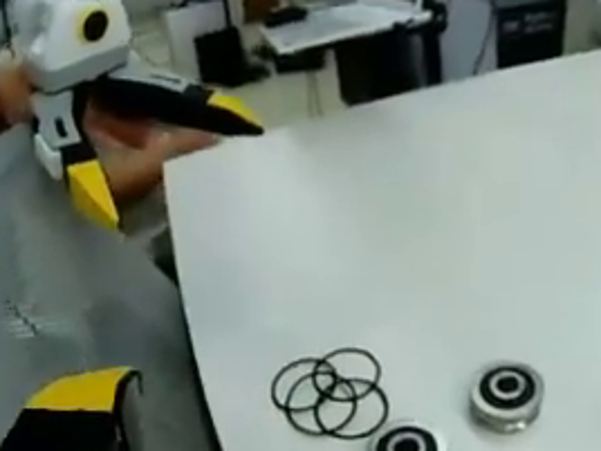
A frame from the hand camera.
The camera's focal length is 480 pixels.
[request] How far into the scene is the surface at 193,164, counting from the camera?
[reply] 24.4 inches
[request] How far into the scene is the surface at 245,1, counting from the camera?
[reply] 157.4 inches
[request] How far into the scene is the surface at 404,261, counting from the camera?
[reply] 14.8 inches
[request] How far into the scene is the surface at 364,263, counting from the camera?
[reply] 15.2 inches
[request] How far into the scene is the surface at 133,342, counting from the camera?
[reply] 12.8 inches
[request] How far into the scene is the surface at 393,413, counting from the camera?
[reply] 10.2 inches
